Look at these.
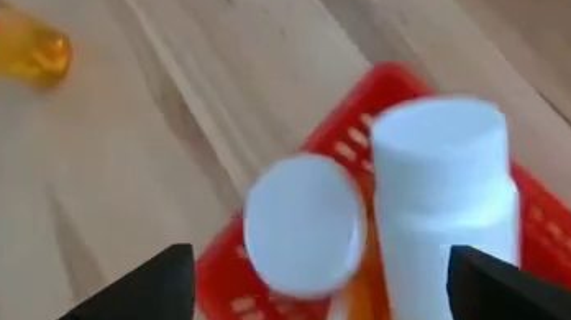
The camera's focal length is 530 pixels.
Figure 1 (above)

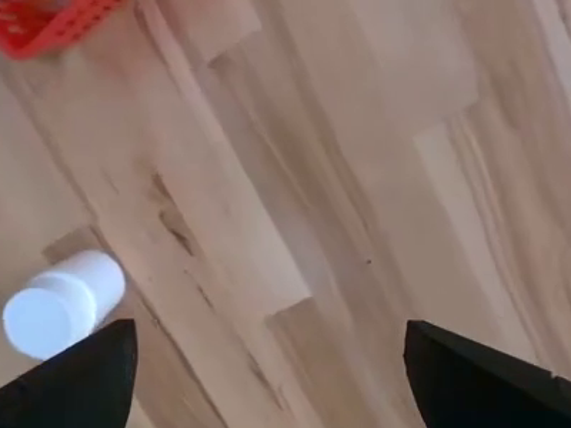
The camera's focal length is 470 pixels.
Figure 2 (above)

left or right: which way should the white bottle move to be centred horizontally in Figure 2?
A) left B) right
B
